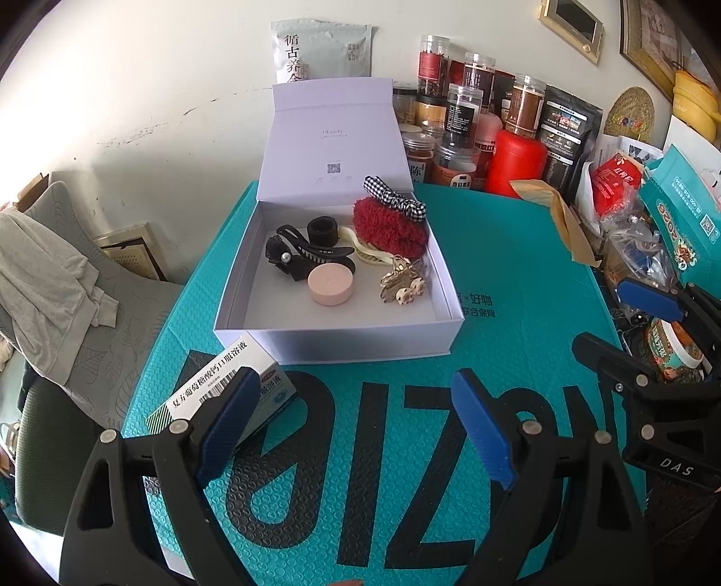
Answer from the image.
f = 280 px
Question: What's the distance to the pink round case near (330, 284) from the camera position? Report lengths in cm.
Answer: 30.6

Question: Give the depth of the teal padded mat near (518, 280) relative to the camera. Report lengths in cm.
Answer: 34.4

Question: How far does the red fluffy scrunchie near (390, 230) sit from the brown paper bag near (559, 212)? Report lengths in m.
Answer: 0.285

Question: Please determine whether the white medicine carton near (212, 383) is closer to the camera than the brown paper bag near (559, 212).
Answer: Yes

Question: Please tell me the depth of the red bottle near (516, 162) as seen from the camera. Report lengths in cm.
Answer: 38.8

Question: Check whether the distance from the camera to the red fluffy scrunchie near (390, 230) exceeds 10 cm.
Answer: Yes

